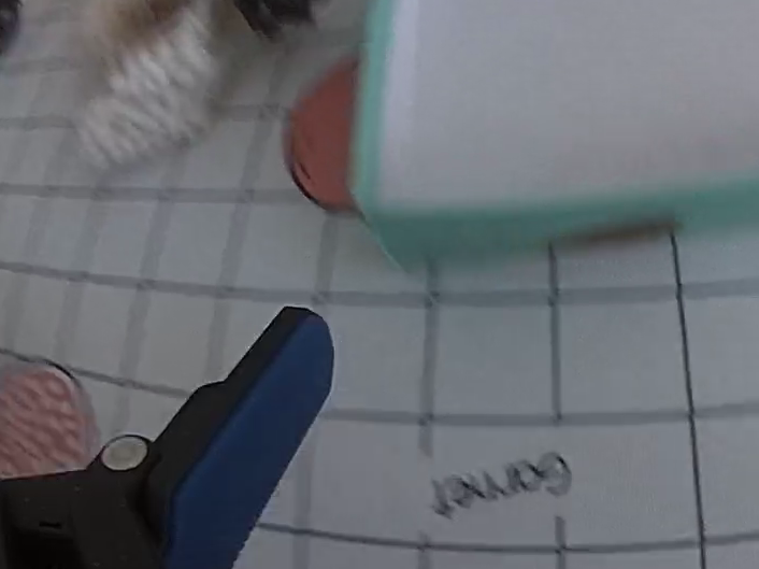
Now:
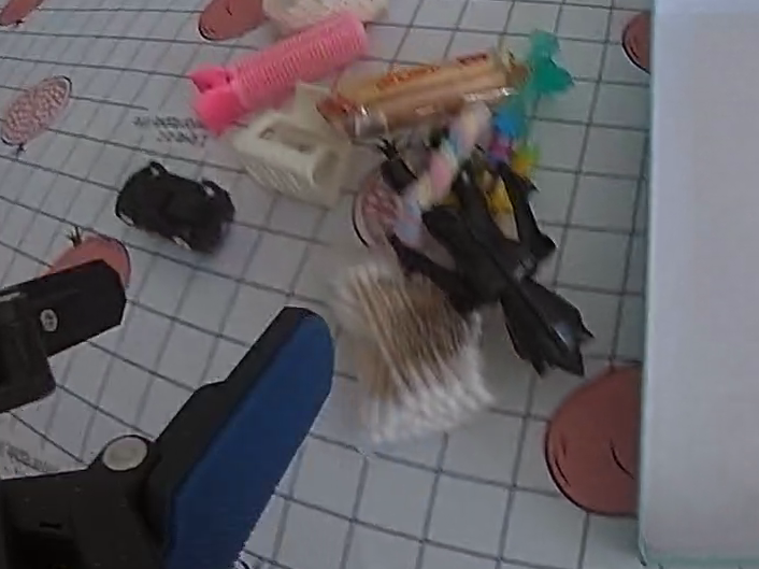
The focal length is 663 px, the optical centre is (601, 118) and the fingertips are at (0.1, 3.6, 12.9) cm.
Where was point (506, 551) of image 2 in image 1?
[237, 282]
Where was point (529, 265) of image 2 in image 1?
out of view
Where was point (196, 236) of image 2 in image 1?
out of view
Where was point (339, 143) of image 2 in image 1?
out of view
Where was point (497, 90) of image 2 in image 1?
out of view
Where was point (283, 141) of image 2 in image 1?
out of view
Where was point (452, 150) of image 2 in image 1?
out of view
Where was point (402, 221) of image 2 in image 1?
out of view
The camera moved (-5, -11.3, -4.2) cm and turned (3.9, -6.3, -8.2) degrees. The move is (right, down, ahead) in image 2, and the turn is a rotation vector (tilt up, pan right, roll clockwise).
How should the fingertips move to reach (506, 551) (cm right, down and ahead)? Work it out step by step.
In image 1: (237, 282)
Lens distortion: too large to triangulate
Depth by eye ≈ 19.6 cm
Right of the camera ≈ -3.3 cm
Down from the camera ≈ 15.2 cm
From the fingertips = (right, down, depth) − fingertips = (-3.3, 15.2, 19.6) − (0.1, 3.6, 12.9) = (-3.4, 11.6, 6.7) cm
Would closing now pinch that exact spot? no
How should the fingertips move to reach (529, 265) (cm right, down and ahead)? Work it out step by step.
In image 1: out of view, so can't triangulate
Depth by eye ≈ 22.8 cm
Right of the camera = (x − centre x) × depth / focal length = (529 − 601) × 22.8 / 663 = -2.5 cm
Down from the camera = (y − centre y) × depth / focal length = (265 − 118) × 22.8 / 663 = 5.1 cm
From the fingertips = (right, down, depth) − fingertips = (-2.5, 5.1, 22.8) − (0.1, 3.6, 12.9) = (-2.6, 1.5, 9.9) cm
Would closing now pinch that exact spot? no
